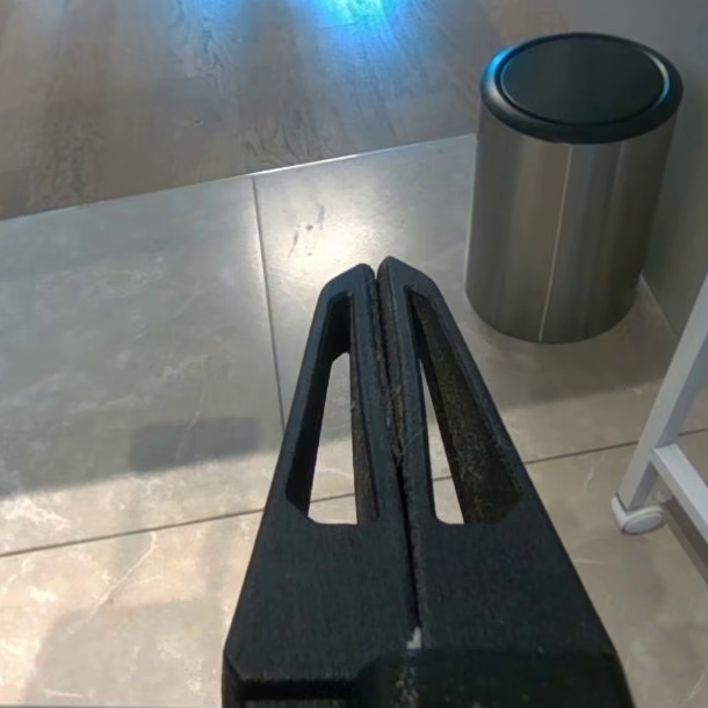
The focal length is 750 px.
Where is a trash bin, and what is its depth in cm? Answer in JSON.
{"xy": [579, 89], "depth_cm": 77.3}
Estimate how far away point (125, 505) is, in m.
0.857
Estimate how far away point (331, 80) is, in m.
1.372
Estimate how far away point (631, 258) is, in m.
0.868
